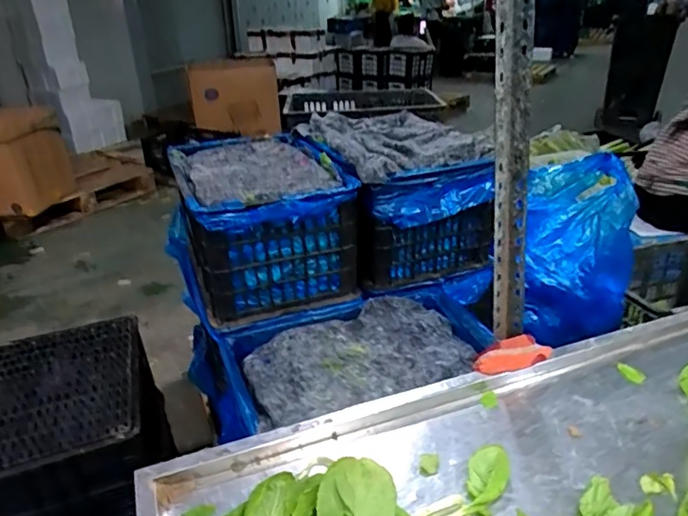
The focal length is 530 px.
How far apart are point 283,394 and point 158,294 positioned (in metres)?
1.718

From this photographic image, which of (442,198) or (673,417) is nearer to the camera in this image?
(673,417)

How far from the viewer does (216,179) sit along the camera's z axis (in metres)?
1.101

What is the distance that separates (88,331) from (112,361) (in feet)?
0.531

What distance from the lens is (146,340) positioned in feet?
7.138

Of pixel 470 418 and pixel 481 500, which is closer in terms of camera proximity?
pixel 481 500

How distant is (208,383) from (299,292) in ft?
1.344

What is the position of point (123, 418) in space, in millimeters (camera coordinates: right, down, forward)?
(-433, 315, 1037)

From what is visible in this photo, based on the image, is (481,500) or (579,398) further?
(579,398)

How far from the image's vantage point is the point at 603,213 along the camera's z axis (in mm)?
1185

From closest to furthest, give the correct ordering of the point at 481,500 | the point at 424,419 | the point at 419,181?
1. the point at 481,500
2. the point at 424,419
3. the point at 419,181

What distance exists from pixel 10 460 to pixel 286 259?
0.615 metres

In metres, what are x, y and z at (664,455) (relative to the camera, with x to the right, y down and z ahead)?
(0.362, 0.223, 0.597)

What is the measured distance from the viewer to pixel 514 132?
0.592 metres

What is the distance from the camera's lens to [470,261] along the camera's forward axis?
1.240 metres

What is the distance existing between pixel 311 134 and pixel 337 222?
1.366 feet

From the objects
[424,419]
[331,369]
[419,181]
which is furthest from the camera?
[419,181]

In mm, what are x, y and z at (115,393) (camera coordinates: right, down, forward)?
(-482, 285, 1112)

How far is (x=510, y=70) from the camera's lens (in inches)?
22.18

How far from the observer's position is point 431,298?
1158 mm

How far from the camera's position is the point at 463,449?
603mm

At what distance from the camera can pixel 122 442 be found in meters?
0.991

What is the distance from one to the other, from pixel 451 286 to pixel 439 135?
0.371 meters
